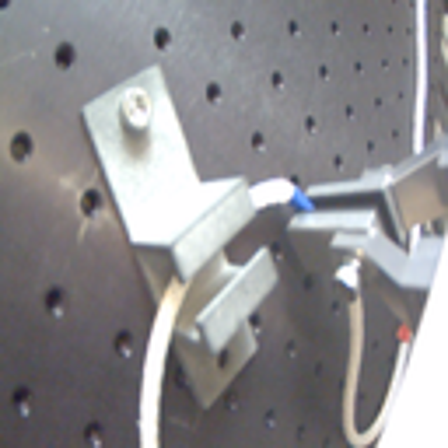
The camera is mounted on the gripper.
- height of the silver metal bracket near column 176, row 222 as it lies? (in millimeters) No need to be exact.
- 28 mm
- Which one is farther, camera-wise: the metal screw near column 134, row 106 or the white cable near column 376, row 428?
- The white cable
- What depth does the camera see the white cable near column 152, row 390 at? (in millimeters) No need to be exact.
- 101 mm
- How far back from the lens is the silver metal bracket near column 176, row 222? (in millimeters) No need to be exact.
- 100 mm
